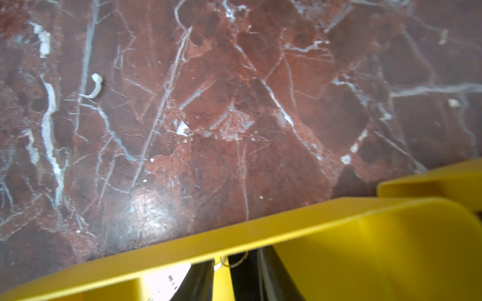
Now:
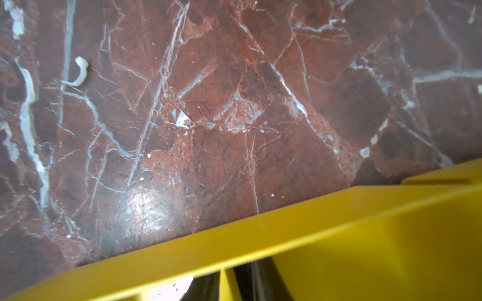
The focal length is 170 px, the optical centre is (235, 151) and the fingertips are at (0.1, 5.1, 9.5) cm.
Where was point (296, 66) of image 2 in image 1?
[284, 81]
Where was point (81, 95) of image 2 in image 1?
[95, 106]
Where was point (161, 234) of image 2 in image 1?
[159, 232]
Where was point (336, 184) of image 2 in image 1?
[319, 188]
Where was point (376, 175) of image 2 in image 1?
[356, 180]
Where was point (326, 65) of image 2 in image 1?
[311, 81]
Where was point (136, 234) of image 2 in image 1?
[138, 231]
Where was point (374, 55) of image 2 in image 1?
[355, 72]
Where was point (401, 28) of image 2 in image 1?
[379, 49]
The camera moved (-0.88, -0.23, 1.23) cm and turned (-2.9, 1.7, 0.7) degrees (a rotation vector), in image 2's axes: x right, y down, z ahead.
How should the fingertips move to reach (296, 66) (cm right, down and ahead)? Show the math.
Match in image 1: (284, 81)
Lens distortion: small
Without the rotation = (284, 81) rotated by (2.9, -1.7, -0.7) degrees = (279, 71)
Shift in x = 279 - 296 = -17 px
Pixels from centre = 279 - 235 = 44 px
Depth = (focal length · move right - pixels from centre · move ahead) / shift = (170 · (-0.88) - 44 · 1.23) / (-17) = (-149.6 - 54.12) / (-17) = -203.72 / (-17) = 12.0 cm
Right of the camera ≈ 4.4 cm
Down from the camera ≈ -5.7 cm
Offset = (right, down, depth) - fingertips = (4.4, -5.7, 12.0) - (0.1, 5.1, 9.5) = (4.3, -10.8, 2.5) cm
Between the fingers? no
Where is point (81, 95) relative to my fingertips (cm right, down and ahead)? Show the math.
Match in image 1: (95, 106)
Lens distortion: small
Without the rotation = (95, 106) rotated by (2.9, -1.7, -0.7) degrees = (84, 97)
Shift in x = 84 - 81 = 3 px, too small to triangulate
Depth by eye ≈ 13.3 cm
Right of the camera ≈ -12.1 cm
Down from the camera ≈ -4.1 cm
Offset = (right, down, depth) - fingertips = (-12.1, -4.1, 13.3) - (0.1, 5.1, 9.5) = (-12.2, -9.2, 3.8) cm
Between the fingers? no
